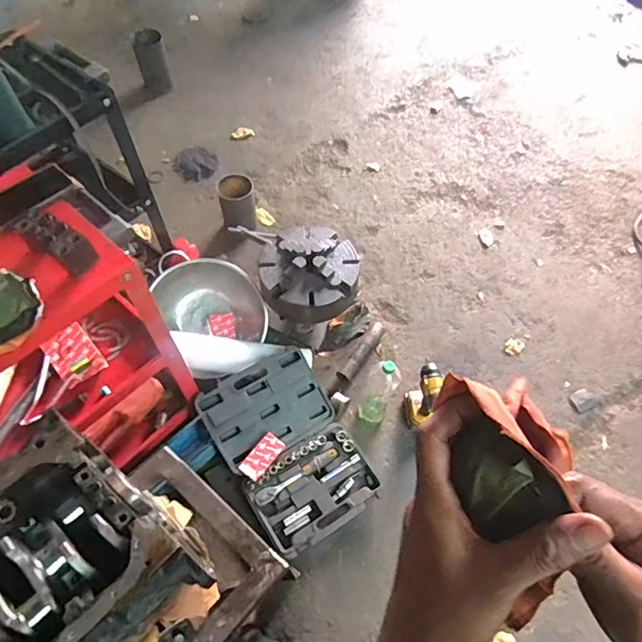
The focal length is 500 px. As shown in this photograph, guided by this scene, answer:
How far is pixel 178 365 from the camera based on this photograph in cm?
124.1

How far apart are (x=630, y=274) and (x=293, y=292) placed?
1372mm

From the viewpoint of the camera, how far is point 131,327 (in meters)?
1.267

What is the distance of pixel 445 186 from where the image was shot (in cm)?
218.3

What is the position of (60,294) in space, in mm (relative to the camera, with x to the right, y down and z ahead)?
(-432, -42, 879)

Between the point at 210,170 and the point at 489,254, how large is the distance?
46.88 inches

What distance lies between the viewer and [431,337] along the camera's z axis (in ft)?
5.646

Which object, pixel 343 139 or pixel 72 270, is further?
pixel 343 139

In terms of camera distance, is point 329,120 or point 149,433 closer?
point 149,433

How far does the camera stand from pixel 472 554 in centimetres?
25.1

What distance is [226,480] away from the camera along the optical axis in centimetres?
140.5

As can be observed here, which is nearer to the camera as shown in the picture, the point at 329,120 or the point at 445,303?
the point at 445,303

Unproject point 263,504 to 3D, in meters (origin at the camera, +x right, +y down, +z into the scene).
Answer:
(-0.155, 0.500, 1.347)

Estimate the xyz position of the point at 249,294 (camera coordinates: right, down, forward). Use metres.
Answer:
(-0.226, -0.081, 1.641)

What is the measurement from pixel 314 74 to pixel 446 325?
1.603 meters

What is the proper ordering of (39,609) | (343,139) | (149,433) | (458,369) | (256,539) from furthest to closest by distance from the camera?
(343,139) > (458,369) > (149,433) > (256,539) > (39,609)

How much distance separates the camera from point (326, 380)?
1.591 metres

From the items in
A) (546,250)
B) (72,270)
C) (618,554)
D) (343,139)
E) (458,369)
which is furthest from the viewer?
(343,139)

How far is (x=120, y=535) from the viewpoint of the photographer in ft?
2.471

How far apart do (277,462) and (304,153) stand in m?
1.412

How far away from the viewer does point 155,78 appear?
236.6 cm

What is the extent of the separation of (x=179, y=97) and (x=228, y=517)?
6.660ft

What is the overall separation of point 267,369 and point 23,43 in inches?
38.90
